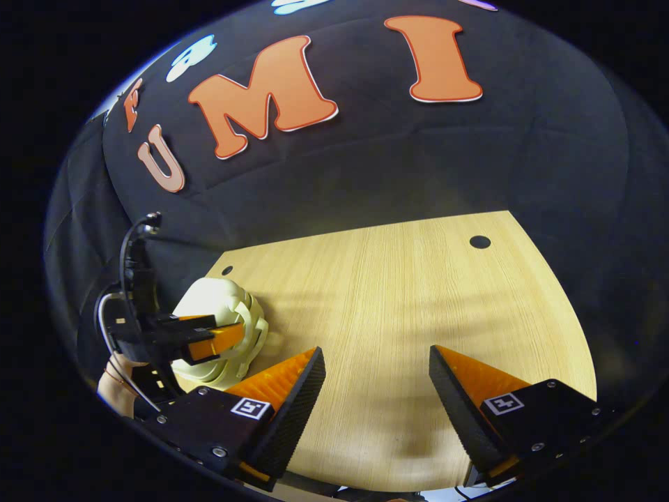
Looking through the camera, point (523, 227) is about 503 mm away.
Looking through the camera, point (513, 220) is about 468 mm away.
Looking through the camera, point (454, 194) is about 512 mm away.
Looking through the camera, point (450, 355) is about 114 mm away.
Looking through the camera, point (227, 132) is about 459 mm away.
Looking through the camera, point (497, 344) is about 263 mm away.
